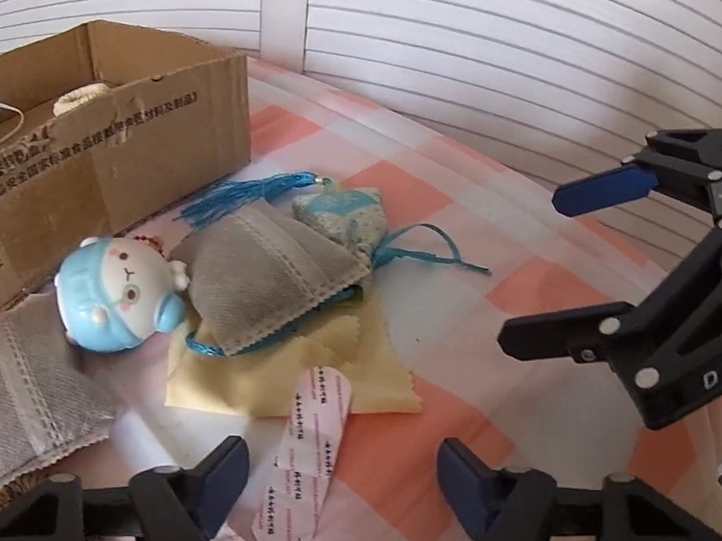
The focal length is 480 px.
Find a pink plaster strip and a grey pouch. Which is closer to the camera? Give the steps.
Pink plaster strip: at (305, 453), depth ≈ 16.3 cm
Grey pouch: at (260, 274), depth ≈ 19.0 cm
Depths: 16.3 < 19.0
Answer: pink plaster strip
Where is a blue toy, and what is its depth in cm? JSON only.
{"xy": [118, 293], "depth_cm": 16.3}
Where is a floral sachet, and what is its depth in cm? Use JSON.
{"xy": [344, 217], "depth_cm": 21.8}
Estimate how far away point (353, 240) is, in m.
0.214
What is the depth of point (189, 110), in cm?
21.6
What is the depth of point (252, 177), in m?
0.277
